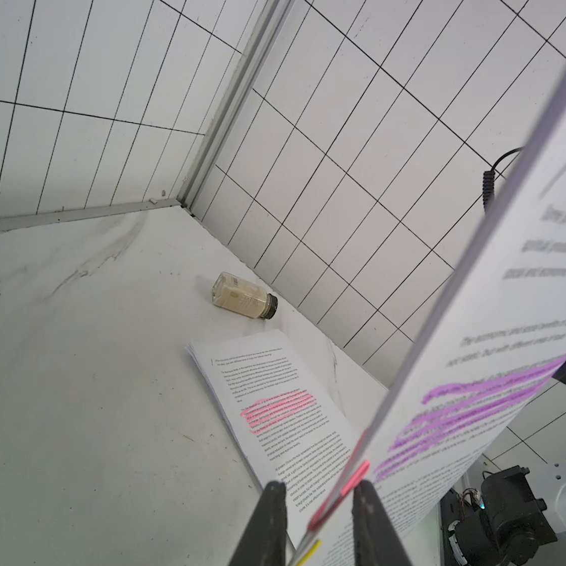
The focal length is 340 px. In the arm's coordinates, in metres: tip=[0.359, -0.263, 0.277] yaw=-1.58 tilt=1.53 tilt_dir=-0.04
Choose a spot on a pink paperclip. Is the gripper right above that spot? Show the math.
Pink paperclip: at (357, 474)
Where the gripper would land: (312, 494)
Offset right in the picture: about 0.006 m
Offset up in the picture: about 0.000 m
Picture right, in the arm's axes = (cos(yaw), sin(yaw)) = (cos(-1.58), sin(-1.58)) = (-0.009, -1.000)
Picture up, in the arm's axes = (-sin(yaw), cos(yaw)) = (1.000, -0.009)
Move = offset right * picture right + offset up * picture up = 0.006 * (-0.009, -1.000) + 0.000 * (1.000, -0.009) = (0.000, -0.006) m
Goal = tip + move = (0.359, -0.263) + (0.000, -0.006) = (0.359, -0.269) m
Distance to move = sqrt(0.000^2 + (-0.006)^2) = 0.006 m
Lined up (within 0.02 m)? 0.006 < 0.02, so yes
